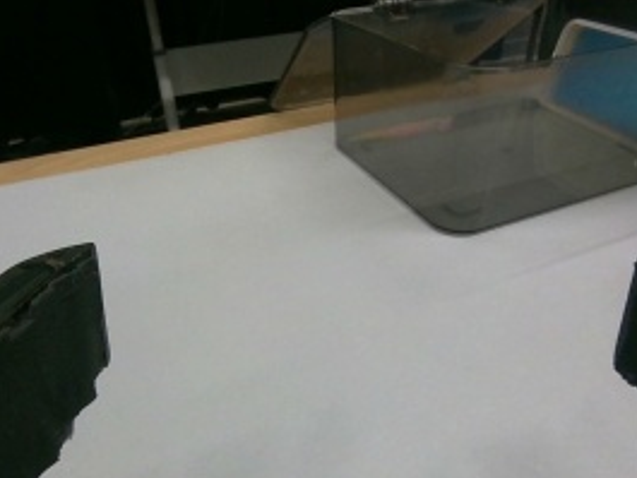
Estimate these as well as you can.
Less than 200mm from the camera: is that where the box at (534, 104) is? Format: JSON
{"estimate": false}
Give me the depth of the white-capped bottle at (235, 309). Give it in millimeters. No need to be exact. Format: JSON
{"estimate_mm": null}
